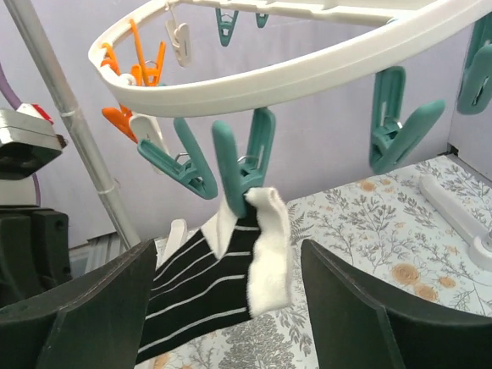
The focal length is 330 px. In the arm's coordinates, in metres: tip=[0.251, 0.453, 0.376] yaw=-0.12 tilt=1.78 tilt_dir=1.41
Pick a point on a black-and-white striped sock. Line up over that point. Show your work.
Black-and-white striped sock: at (227, 277)
Where the gripper would land: (236, 275)
Offset right in the image ≈ -0.004 m
Offset up in the image ≈ 0.002 m
Image right, in the arm's axes = (cos(yaw), sin(yaw)) = (cos(-0.12), sin(-0.12)) = (0.993, -0.120)
Image up, in the arm's axes = (-sin(yaw), cos(yaw)) = (0.120, 0.993)
Move = offset right × image right + offset up × image up = -0.004 × (0.993, -0.120) + 0.002 × (0.120, 0.993) = (-0.004, 0.002) m
Goal = tip + move = (0.251, 0.453) + (-0.004, 0.002) = (0.247, 0.455) m
Distance to move = √((-0.004)² + 0.002²) = 0.004 m
Lined up before moving (within 0.02 m)? 0.004 < 0.02, so yes
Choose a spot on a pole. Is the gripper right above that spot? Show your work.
Pole: at (22, 11)
Where the gripper would land: (236, 275)
Offset right in the image ≈ -0.156 m
Offset up in the image ≈ 0.211 m
Image right, in the arm's axes = (cos(yaw), sin(yaw)) = (cos(-0.12), sin(-0.12)) = (0.993, -0.120)
Image up, in the arm's axes = (-sin(yaw), cos(yaw)) = (0.120, 0.993)
Move = offset right × image right + offset up × image up = -0.156 × (0.993, -0.120) + 0.211 × (0.120, 0.993) = (-0.130, 0.228) m
Goal = tip + move = (0.251, 0.453) + (-0.130, 0.228) = (0.121, 0.681) m
Distance to move = √((-0.130)² + 0.228²) = 0.262 m
Lined up (within 0.02 m)? 0.262 ≥ 0.02, so no
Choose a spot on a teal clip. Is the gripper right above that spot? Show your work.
Teal clip: at (389, 82)
Where the gripper would land: (236, 275)
Offset right in the image ≈ 0.082 m
Offset up in the image ≈ 0.043 m
Image right, in the arm's axes = (cos(yaw), sin(yaw)) = (cos(-0.12), sin(-0.12)) = (0.993, -0.120)
Image up, in the arm's axes = (-sin(yaw), cos(yaw)) = (0.120, 0.993)
Move = offset right × image right + offset up × image up = 0.082 × (0.993, -0.120) + 0.043 × (0.120, 0.993) = (0.087, 0.033) m
Goal = tip + move = (0.251, 0.453) + (0.087, 0.033) = (0.338, 0.486) m
Distance to move = √(0.087² + 0.033²) = 0.093 m
Lined up (within 0.02 m)? 0.093 ≥ 0.02, so no
